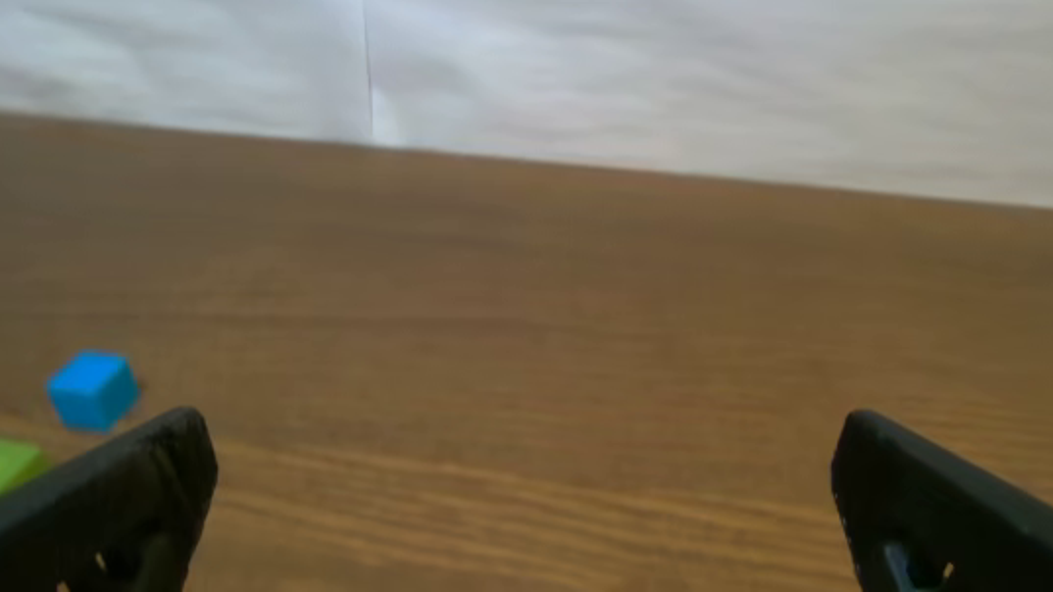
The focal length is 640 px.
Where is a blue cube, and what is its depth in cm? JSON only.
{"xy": [91, 389], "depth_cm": 31.8}
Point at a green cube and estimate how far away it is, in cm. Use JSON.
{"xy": [4, 463], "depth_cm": 27.2}
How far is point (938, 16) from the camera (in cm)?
52.8
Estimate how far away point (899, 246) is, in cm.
52.7
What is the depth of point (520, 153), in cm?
64.7
